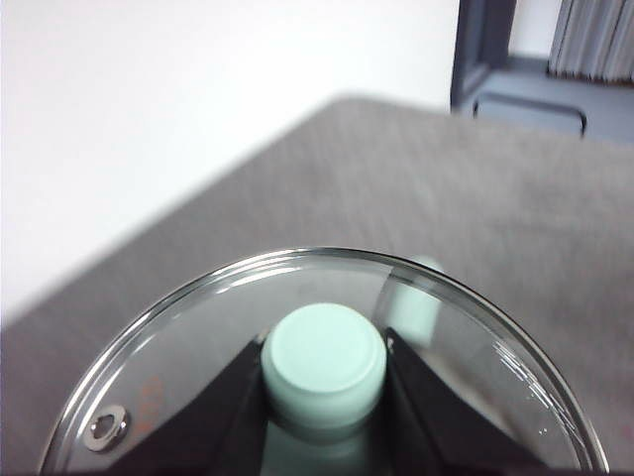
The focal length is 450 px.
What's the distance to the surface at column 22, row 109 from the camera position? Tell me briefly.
41.0 centimeters from the camera.
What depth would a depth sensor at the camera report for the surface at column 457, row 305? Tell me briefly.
About 17.8 centimeters.
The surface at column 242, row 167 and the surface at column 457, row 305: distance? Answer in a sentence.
I get 52.1 centimeters.
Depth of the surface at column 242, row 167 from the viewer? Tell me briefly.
Maybe 65.2 centimeters.
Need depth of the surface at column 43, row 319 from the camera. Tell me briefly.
44.5 centimeters or so.
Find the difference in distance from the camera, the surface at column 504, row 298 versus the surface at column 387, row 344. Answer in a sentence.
Depth difference is 32.8 centimeters.
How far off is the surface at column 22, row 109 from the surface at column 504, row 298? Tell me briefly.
Somewhere around 48.2 centimeters.
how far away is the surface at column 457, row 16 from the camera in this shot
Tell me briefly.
121.2 centimeters or so.
